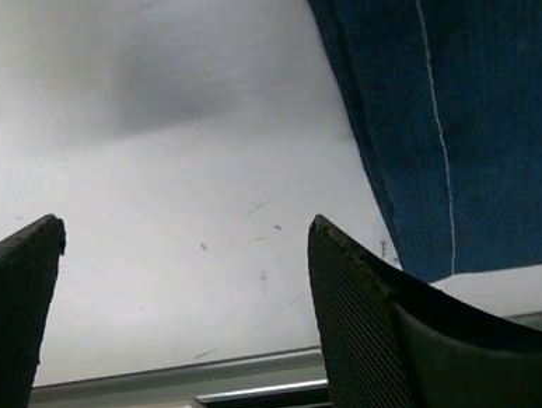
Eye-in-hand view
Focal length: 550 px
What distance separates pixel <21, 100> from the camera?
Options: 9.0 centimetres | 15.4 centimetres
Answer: 15.4 centimetres
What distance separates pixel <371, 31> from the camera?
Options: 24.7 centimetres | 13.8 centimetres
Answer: 13.8 centimetres
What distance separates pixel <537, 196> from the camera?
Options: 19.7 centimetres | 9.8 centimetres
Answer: 19.7 centimetres
